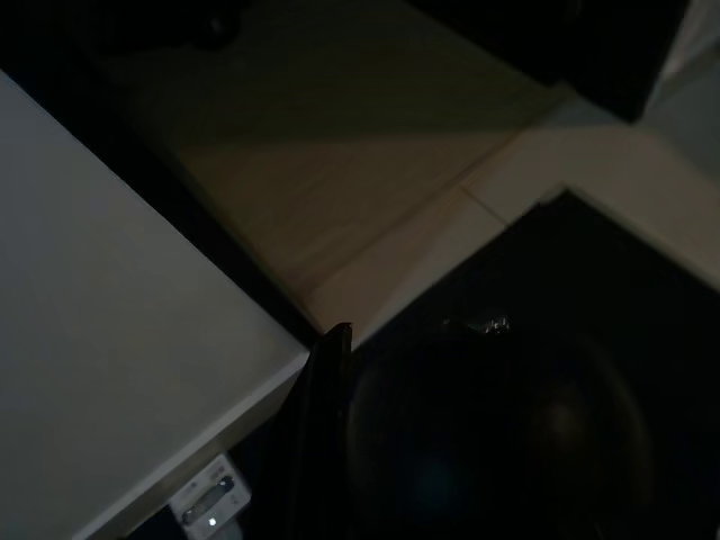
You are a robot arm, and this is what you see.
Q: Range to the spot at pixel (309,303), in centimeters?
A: Approx. 92.8 centimeters.
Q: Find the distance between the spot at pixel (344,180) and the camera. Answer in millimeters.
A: Approx. 1055 millimeters.
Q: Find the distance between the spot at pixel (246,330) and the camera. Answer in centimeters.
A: Approx. 62.0 centimeters.
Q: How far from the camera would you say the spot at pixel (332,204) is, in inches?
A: Approx. 40.6 inches.
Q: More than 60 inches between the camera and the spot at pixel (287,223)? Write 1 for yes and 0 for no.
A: 0
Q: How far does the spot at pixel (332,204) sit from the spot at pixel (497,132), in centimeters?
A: Approx. 40.0 centimeters.
